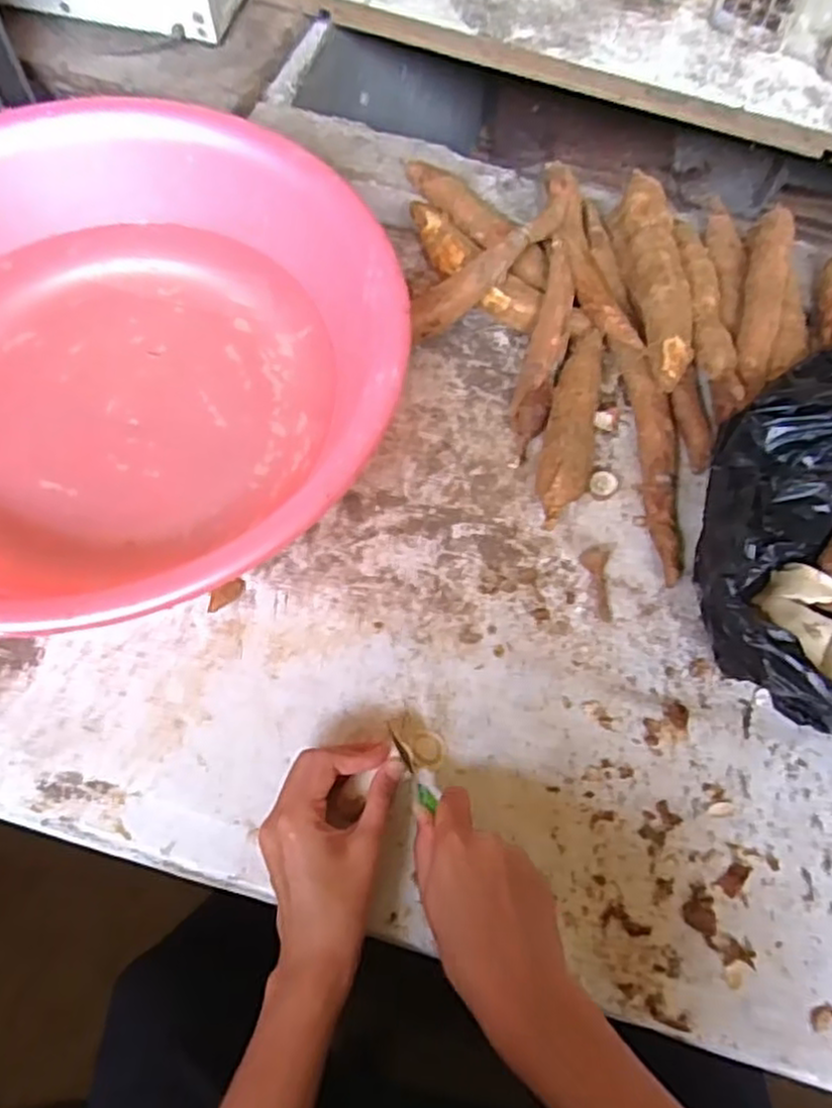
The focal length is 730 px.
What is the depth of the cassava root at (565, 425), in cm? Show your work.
Endpoints: (588, 329), (556, 520)
True size ≈ 14.6 cm
Size in the image = √((588 - 556)² + (520 - 329)²) = 194 px
Depth = focal length × true size / size in the image = 730 × 14.6 / 194 = 54.9 cm
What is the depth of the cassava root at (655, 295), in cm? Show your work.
Endpoints: (631, 176), (681, 380)
True size ≈ 16.5 cm
Size in the image = √((681 - 631)² + (380 - 176)²) = 210 px
Depth = focal length × true size / size in the image = 730 × 16.5 / 210 = 57.4 cm
